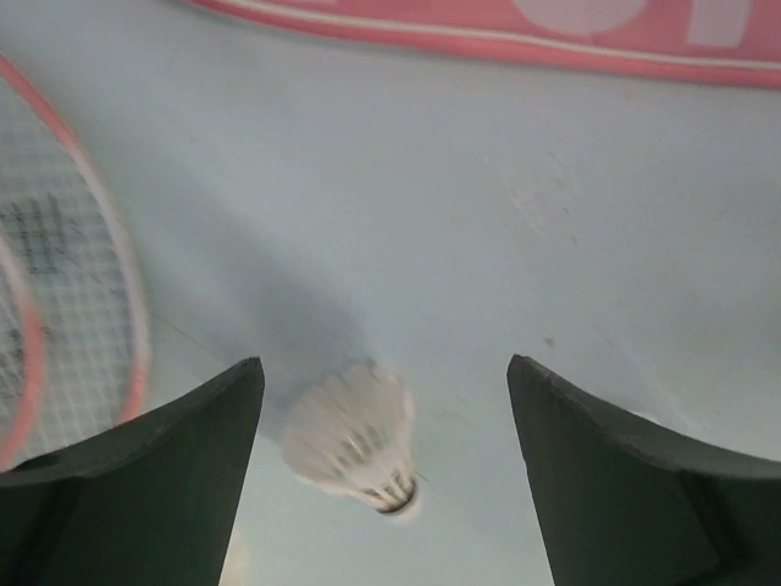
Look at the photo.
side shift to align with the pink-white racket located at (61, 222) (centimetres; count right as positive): -14.7
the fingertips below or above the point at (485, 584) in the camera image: above
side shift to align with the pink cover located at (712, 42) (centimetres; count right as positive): 15.1
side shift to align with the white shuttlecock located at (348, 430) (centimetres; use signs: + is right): -2.3
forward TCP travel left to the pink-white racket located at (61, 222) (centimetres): 8.0
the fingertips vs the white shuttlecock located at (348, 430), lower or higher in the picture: higher
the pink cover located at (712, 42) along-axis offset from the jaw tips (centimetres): 15.0
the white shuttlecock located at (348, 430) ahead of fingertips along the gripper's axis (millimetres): 27
